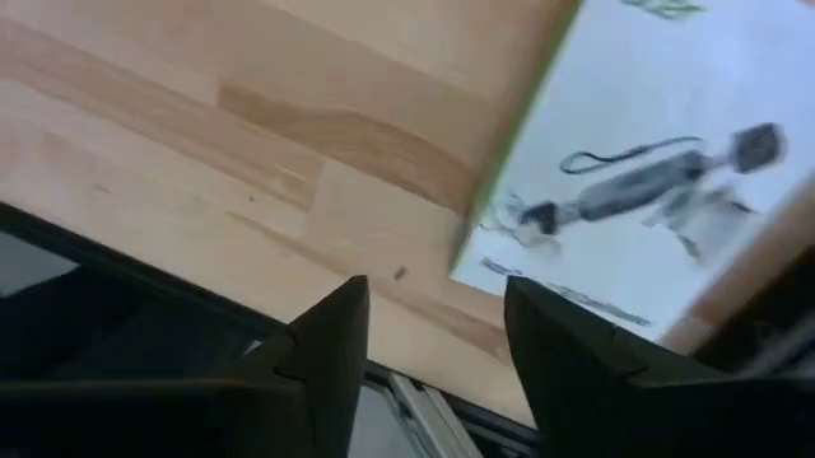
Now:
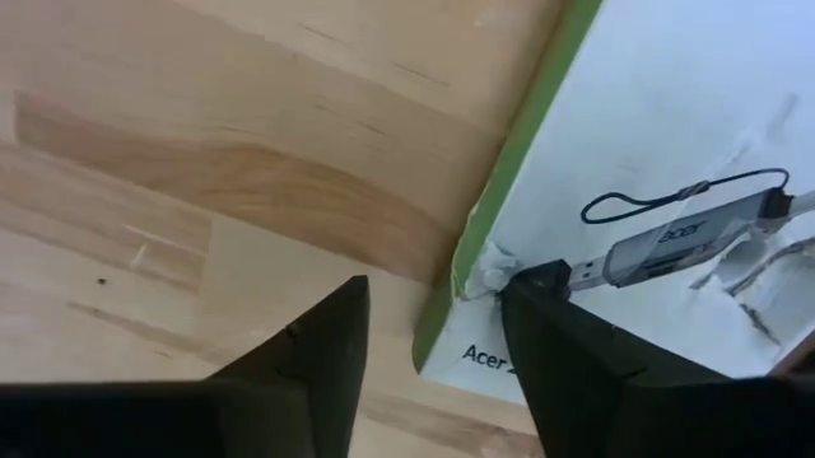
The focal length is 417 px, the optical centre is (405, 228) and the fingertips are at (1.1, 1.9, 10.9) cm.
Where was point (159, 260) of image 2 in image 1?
[287, 186]
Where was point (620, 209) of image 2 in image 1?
[588, 163]
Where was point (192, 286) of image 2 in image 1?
[305, 206]
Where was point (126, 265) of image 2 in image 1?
[267, 188]
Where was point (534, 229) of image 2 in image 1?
[530, 177]
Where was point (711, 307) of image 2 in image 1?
[657, 238]
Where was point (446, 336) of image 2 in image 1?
[471, 250]
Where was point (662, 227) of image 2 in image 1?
[619, 177]
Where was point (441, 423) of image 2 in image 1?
[468, 324]
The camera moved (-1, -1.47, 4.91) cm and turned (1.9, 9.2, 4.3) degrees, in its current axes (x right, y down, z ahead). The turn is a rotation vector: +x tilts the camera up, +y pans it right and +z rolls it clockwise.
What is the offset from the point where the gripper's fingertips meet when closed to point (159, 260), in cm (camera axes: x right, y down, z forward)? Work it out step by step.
Match in image 1: (287, 186)
Lens distortion: small
With the camera's turn undone = (287, 186) rotated by (-1.9, -9.2, -4.3) degrees = (208, 210)
Parallax in y = 210 - 260 = -50 px
Pixels from centre = 210 - 228 = -18 px
Depth = (focal length * move down - pixels from centre * move ahead) / parallax = (417 * (-1.47) - (-18) * 4.91) / (-50) = (-612.99 - (-88.38)) / (-50) = -524.61 / (-50) = 10.5 cm
Right of the camera = (x - centre x) * depth / focal length = (159 - 405) * 10.5 / 417 = -6.2 cm
Down from the camera = (y - centre y) * depth / focal length = (260 - 228) * 10.5 / 417 = 0.8 cm
From the fingertips = (right, down, depth) - fingertips = (-6.2, 0.8, 10.5) - (1.1, 1.9, 10.9) = (-7.3, -1.1, -0.4) cm
Is that point where the fingertips would close? no
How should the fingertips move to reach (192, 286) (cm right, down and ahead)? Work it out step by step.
Match in image 1: (305, 206)
Lens distortion: small
With the camera's turn undone = (305, 206) rotated by (-1.9, -9.2, -4.3) degrees = (230, 230)
Parallax in y = 230 - 286 = -56 px
Pixels from centre = 230 - 228 = 2 px
Depth = (focal length * move down - pixels from centre * move ahead) / parallax = (417 * (-1.47) - 2 * 4.91) / (-56) = (-612.99 - 9.82) / (-56) = -622.81 / (-56) = 11.1 cm
Right of the camera = (x - centre x) * depth / focal length = (192 - 405) * 11.1 / 417 = -5.7 cm
Down from the camera = (y - centre y) * depth / focal length = (286 - 228) * 11.1 / 417 = 1.5 cm
From the fingertips = (right, down, depth) - fingertips = (-5.7, 1.5, 11.1) - (1.1, 1.9, 10.9) = (-6.8, -0.4, 0.2) cm
Is that point where the fingertips would close? no
